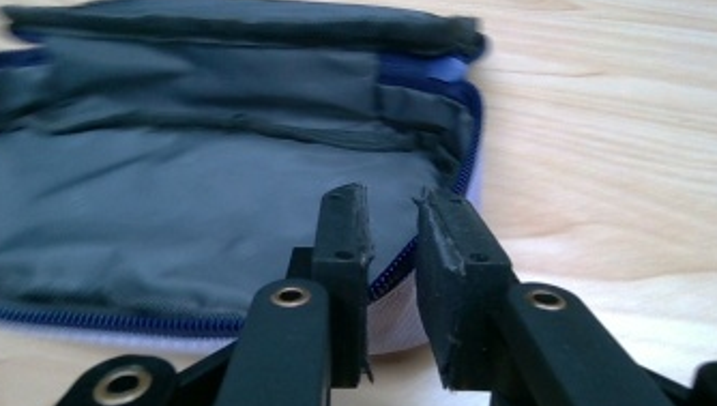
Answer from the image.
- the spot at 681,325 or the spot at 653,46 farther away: The spot at 653,46.
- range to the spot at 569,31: 0.250 m.
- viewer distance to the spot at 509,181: 0.182 m.
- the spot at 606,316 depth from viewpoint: 0.143 m.
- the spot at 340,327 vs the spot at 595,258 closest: The spot at 340,327.
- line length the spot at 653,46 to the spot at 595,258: 0.144 m.
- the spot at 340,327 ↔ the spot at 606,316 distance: 0.104 m.
